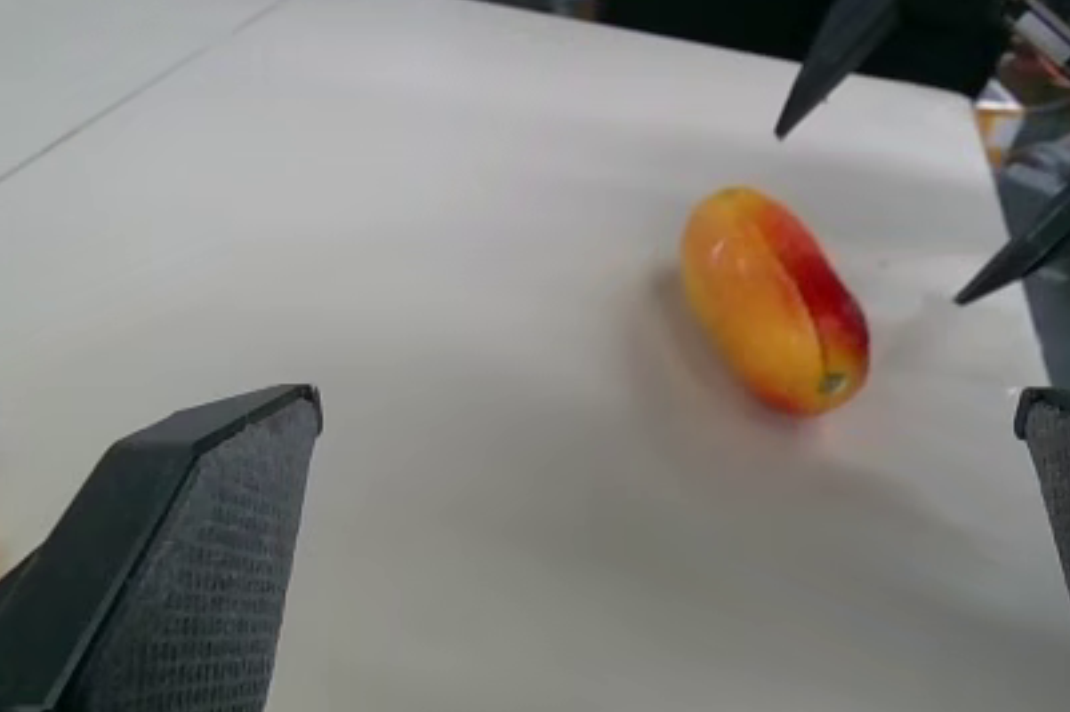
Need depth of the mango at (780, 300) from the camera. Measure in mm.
307
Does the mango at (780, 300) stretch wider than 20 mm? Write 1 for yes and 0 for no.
1
